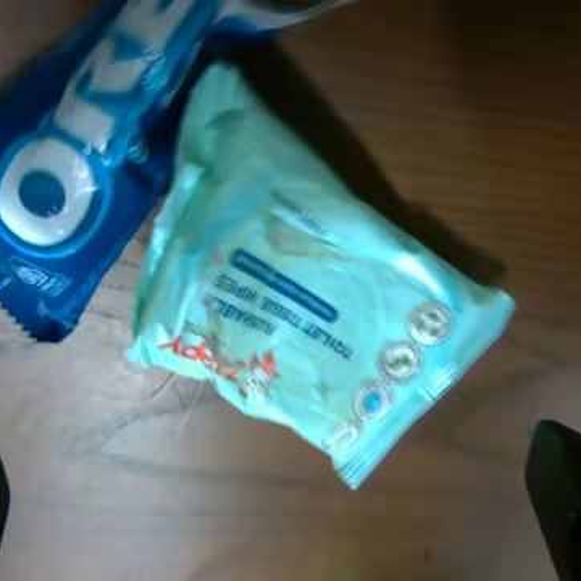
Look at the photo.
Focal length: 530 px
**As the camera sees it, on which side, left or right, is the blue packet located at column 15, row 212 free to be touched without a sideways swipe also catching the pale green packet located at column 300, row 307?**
left

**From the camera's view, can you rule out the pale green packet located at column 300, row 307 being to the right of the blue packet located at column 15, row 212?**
no

